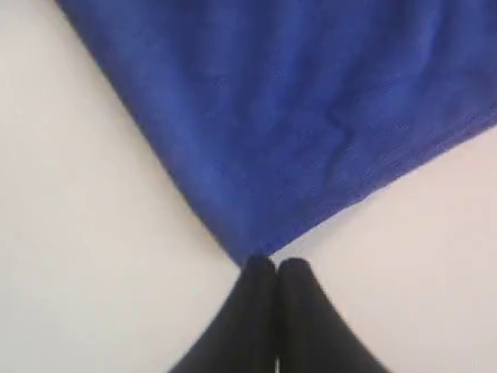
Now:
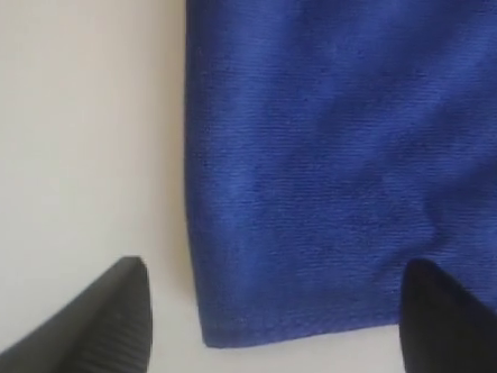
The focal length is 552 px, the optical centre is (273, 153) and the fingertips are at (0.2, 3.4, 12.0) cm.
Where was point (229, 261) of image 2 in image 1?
[228, 219]
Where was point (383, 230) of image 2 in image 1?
[312, 150]
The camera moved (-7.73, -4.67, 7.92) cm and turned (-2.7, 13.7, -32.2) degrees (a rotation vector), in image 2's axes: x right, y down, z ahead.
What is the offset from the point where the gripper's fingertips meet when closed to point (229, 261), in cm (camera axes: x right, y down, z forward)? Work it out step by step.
Match in image 1: (228, 219)
Lens distortion: small
Without the rotation = (228, 219) rotated by (2.7, -13.7, 32.2) degrees = (74, 123)
Parallax in x = 74 - 229 = -155 px
Pixels from centre = 74 - 273 = -199 px
Depth = (focal length * move right - pixels from centre * move ahead) / parallax = (552 * (-7.73) - (-199) * 7.92) / (-155) = (-4266.96 - (-1576.08)) / (-155) = -2690.88 / (-155) = 17.4 cm
Right of the camera = (x - centre x) * depth / focal length = (229 - 273) * 17.4 / 552 = -1.4 cm
Down from the camera = (y - centre y) * depth / focal length = (261 - 153) * 17.4 / 552 = 3.4 cm
Offset = (right, down, depth) - fingertips = (-1.4, 3.4, 17.4) - (0.2, 3.4, 12.0) = (-1.6, 0.0, 5.4) cm
If I closed now, would that point be between the fingertips? no
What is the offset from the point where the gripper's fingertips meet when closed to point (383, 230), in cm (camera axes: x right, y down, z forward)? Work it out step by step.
Match in image 1: (312, 150)
Lens distortion: small
Without the rotation = (312, 150) rotated by (2.7, -13.7, 32.2) degrees = (189, 110)
Parallax in x = 189 - 383 = -194 px
Pixels from centre = 189 - 273 = -84 px
Depth = (focal length * move right - pixels from centre * move ahead) / parallax = (552 * (-7.73) - (-84) * 7.92) / (-194) = (-4266.96 - (-665.28)) / (-194) = -3601.68 / (-194) = 18.6 cm
Right of the camera = (x - centre x) * depth / focal length = (383 - 273) * 18.6 / 552 = 3.7 cm
Down from the camera = (y - centre y) * depth / focal length = (230 - 153) * 18.6 / 552 = 2.6 cm
Offset = (right, down, depth) - fingertips = (3.7, 2.6, 18.6) - (0.2, 3.4, 12.0) = (3.5, -0.8, 6.6) cm
If I closed now, would that point be between the fingertips? no
